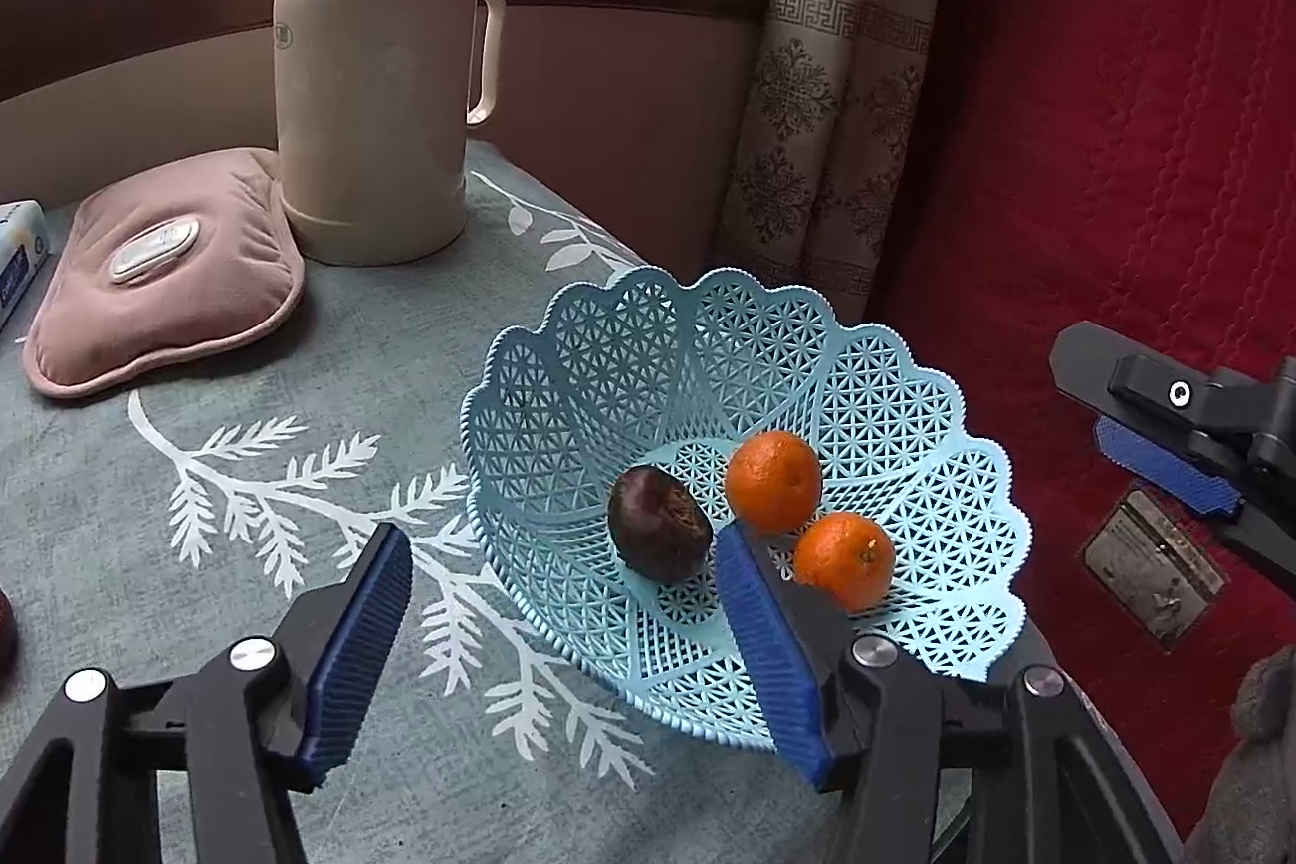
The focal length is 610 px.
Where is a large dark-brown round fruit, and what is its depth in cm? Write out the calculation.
Position in the image: (660, 528)
Endpoints: (620, 475), (691, 575)
Span in pixels = sqrt((691 - 620)**2 + (575 - 475)**2) = 123 px
Physical span ~ 4.3 cm
Distance from the camera = focal length * physical span / span in pixels = 610 * 4.3 / 123 = 21.3 cm
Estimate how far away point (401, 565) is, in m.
0.106
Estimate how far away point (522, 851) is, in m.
0.138
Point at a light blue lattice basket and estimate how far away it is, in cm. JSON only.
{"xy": [638, 370], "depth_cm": 27.2}
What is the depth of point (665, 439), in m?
0.268
